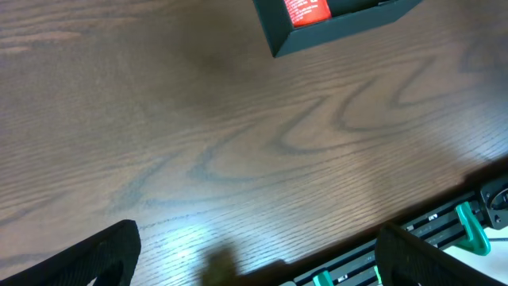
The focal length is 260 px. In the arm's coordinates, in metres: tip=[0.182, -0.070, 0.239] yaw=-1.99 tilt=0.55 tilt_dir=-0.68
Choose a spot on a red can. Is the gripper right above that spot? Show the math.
Red can: at (302, 14)
Where the gripper would land: (224, 182)
Gap right in the image ≈ 0.081 m
Gap up in the image ≈ 0.197 m
Image right, in the arm's axes = (cos(yaw), sin(yaw)) = (cos(-1.99), sin(-1.99)) = (-0.407, -0.913)
Image up, in the arm's axes = (-sin(yaw), cos(yaw)) = (0.913, -0.407)
Move = gap right × image right + gap up × image up = 0.081 × (-0.407, -0.913) + 0.197 × (0.913, -0.407) = (0.147, -0.154) m
Target = tip + move = (0.182, -0.070) + (0.147, -0.154) = (0.329, -0.224) m
Distance to move = √(0.147² + (-0.154)²) = 0.213 m
Lined up (within 0.02 m)? 0.213 ≥ 0.02, so no
